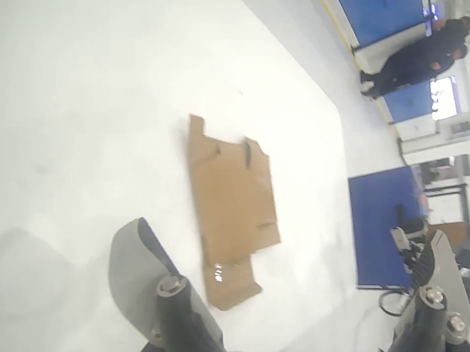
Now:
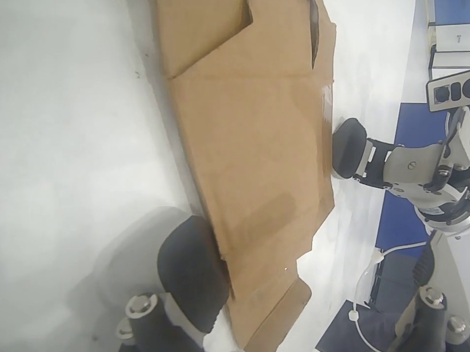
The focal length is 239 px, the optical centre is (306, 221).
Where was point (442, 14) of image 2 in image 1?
[398, 114]
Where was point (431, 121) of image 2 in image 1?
[377, 184]
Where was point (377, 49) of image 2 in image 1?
[313, 150]
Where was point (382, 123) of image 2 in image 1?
[333, 188]
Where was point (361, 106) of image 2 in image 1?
[308, 177]
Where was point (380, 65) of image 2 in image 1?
[318, 157]
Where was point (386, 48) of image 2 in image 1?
[321, 148]
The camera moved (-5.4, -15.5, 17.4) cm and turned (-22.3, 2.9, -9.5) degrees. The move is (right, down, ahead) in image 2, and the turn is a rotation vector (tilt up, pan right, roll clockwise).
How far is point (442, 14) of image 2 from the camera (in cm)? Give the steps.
Match in image 1: (398, 114)
Lens distortion: too large to triangulate
Depth by eye: about 395.1 cm
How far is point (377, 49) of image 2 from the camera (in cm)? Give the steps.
Match in image 1: (313, 150)
Lens distortion: too large to triangulate
Depth by eye: about 29.0 cm
